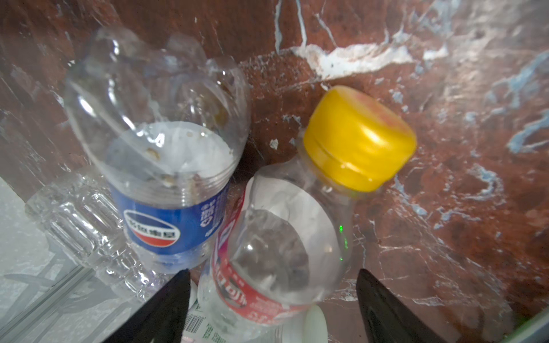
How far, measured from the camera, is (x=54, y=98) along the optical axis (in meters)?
0.165

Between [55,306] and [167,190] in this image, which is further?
[55,306]

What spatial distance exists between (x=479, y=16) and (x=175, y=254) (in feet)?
0.503

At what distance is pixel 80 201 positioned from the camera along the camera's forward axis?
154 mm

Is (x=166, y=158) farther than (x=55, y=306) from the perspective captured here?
No

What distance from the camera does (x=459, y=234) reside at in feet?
0.318

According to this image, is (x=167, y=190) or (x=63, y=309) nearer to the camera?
(x=167, y=190)

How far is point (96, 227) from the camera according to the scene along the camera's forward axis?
0.514 ft

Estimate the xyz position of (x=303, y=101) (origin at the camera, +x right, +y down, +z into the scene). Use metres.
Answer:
(0.014, -0.031, 0.092)

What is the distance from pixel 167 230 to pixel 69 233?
0.443ft

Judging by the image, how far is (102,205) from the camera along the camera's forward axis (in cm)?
16.3

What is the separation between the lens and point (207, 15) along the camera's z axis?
0.088m

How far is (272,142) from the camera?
4.31 inches

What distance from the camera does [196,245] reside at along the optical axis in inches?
4.25

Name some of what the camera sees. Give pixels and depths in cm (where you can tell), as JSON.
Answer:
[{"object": "worktop", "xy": [445, 89], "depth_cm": 7.1}, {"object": "blue-labelled bottle", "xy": [166, 166], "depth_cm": 6.5}, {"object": "red-labelled bottle", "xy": [276, 243]}]

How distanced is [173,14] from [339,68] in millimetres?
83

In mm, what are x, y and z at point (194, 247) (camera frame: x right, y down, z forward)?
(-44, 41, 108)

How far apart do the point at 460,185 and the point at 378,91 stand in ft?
0.180
